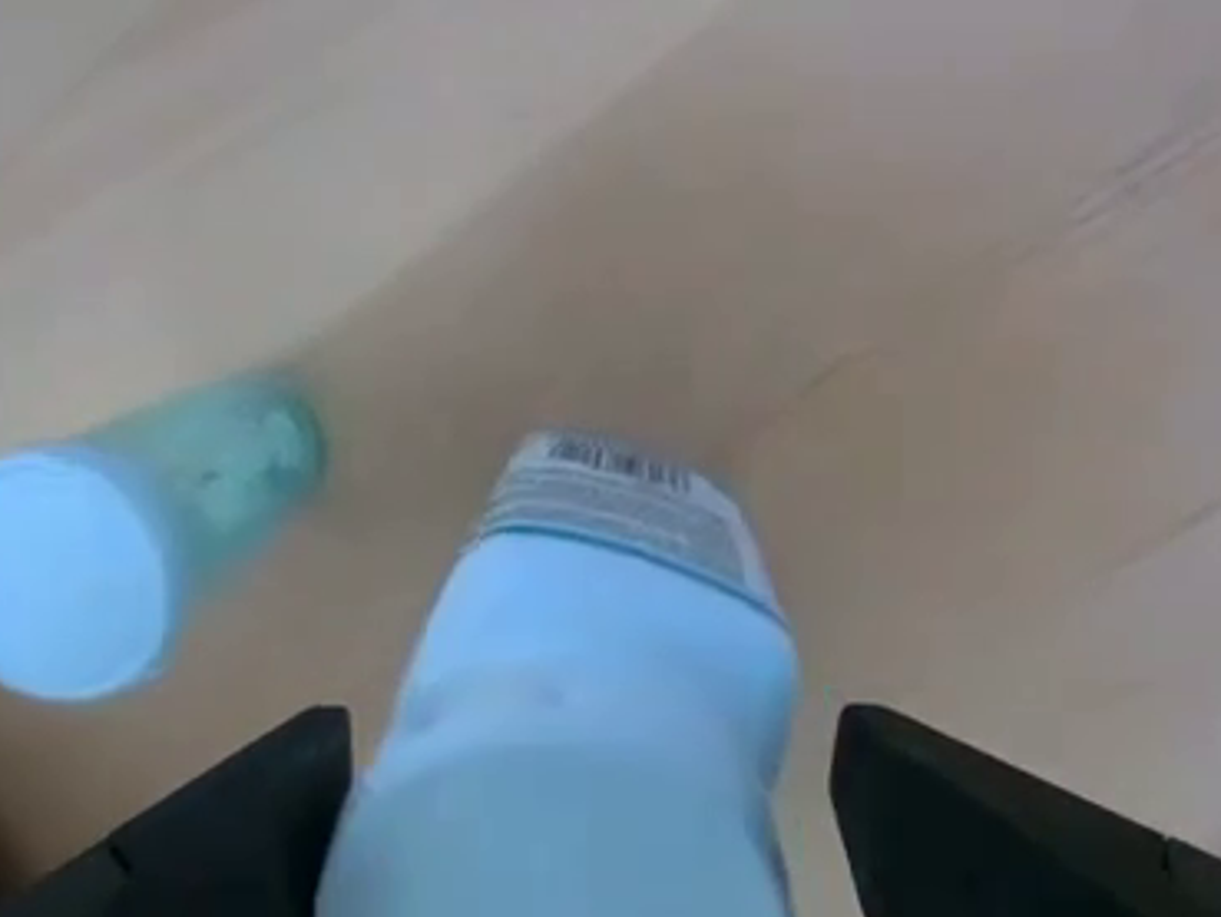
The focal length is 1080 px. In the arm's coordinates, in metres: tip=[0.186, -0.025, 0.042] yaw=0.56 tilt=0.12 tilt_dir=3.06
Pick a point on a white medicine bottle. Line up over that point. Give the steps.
White medicine bottle: at (560, 865)
Spot straight below the gripper: (588, 763)
Gap right in the picture: about -0.002 m
Gap up in the picture: about 0.004 m
Picture right, in the arm's axes = (cos(yaw), sin(yaw)) = (cos(0.56), sin(0.56)) = (0.847, 0.531)
Picture up, in the arm's axes = (-sin(yaw), cos(yaw)) = (-0.531, 0.847)
Move = gap right * picture right + gap up * picture up = -0.002 * (0.847, 0.531) + 0.004 * (-0.531, 0.847) = (-0.004, 0.002) m
New position = tip + move = (0.186, -0.025) + (-0.004, 0.002) = (0.182, -0.023) m
Distance to move = sqrt((-0.004)^2 + 0.002^2) = 0.004 m
Lined up before the move (within 0.02 m)? 0.004 < 0.02, so yes
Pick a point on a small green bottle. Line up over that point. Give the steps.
Small green bottle: at (100, 551)
Spot straight below the gripper: (588, 763)
Gap right in the picture: about -0.049 m
Gap up in the picture: about 0.022 m
Picture right, in the arm's axes = (cos(yaw), sin(yaw)) = (cos(0.56), sin(0.56)) = (0.847, 0.531)
Picture up, in the arm's axes = (-sin(yaw), cos(yaw)) = (-0.531, 0.847)
Move = gap right * picture right + gap up * picture up = -0.049 * (0.847, 0.531) + 0.022 * (-0.531, 0.847) = (-0.053, -0.007) m
New position = tip + move = (0.186, -0.025) + (-0.053, -0.007) = (0.133, -0.032) m
Distance to move = sqrt((-0.053)^2 + (-0.007)^2) = 0.053 m
Lined up before the move (within 0.02 m)? 0.053 >= 0.02, so no
